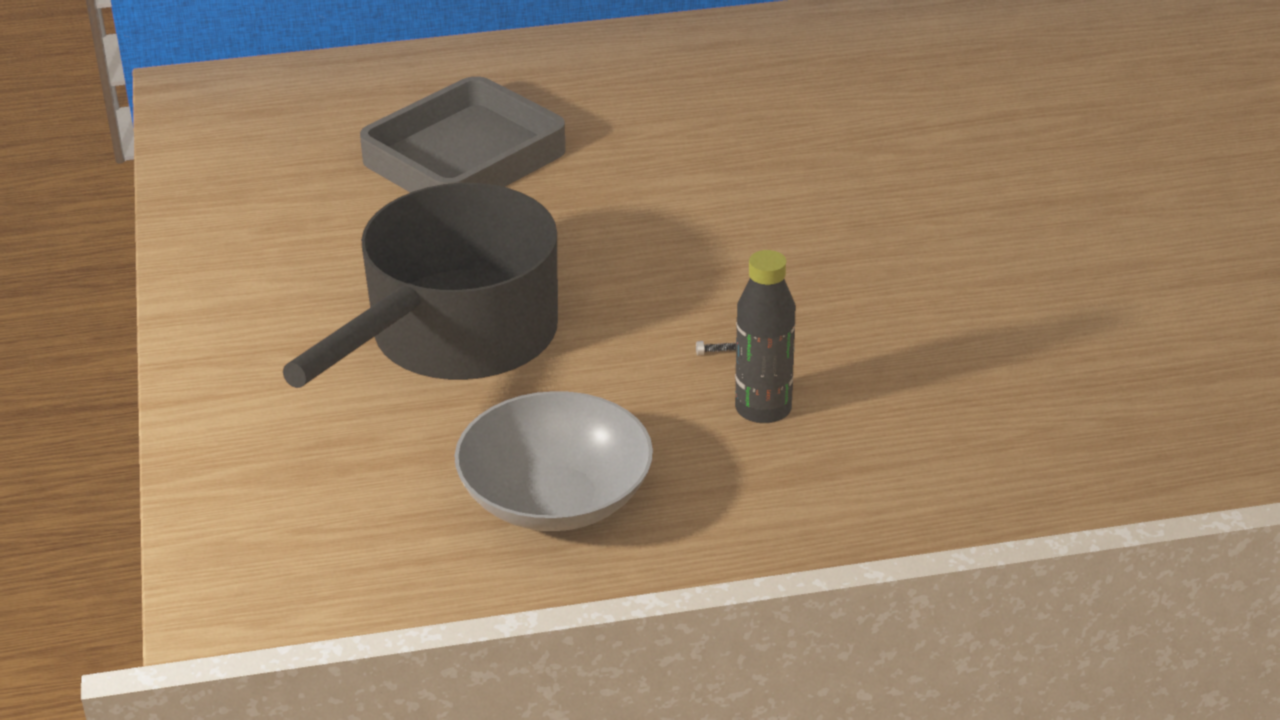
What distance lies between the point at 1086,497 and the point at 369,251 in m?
0.65

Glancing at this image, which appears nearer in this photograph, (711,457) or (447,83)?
(711,457)

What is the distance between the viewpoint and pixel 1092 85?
2255 mm

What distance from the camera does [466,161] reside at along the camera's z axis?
2145 mm

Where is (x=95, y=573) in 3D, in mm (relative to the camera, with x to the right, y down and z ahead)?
(-764, 299, 3031)

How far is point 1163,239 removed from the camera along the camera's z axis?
2026 millimetres

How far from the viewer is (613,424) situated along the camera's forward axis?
1767 millimetres

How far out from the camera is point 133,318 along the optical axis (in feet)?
11.53

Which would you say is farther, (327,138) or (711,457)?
(327,138)

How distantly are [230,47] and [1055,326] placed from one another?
949 mm

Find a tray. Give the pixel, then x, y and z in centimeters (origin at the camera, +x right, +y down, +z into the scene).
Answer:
[463, 137], at (-17.8, -22.5, 218.1)

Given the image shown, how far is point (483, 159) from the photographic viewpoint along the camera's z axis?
7.046 ft

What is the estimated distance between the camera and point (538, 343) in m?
1.89

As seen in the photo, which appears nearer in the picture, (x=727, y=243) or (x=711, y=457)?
(x=711, y=457)

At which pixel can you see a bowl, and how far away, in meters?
[553, 459], 1.774 meters

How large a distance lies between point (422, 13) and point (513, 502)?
787 millimetres

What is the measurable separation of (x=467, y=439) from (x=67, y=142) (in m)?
2.44

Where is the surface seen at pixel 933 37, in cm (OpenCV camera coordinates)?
(31.8, -34.9, 234.0)

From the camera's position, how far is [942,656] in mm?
1427
